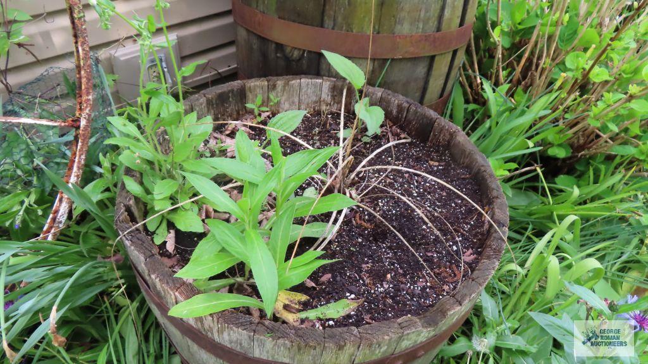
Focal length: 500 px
<question>Find the true width of the green leafy plant at (249, 227). [meters]</question>
<answer>I'd put it at 0.298 metres.</answer>
<question>Check the length of the broad green leaf at (211, 304). [meters]</question>
<answer>I'd say 0.117 metres.</answer>
<question>What is the true 3D distance from the broad green leaf at (211, 304) to the green leafy plant at (249, 227), in meters?</question>
<answer>Close to 0.112 metres.</answer>
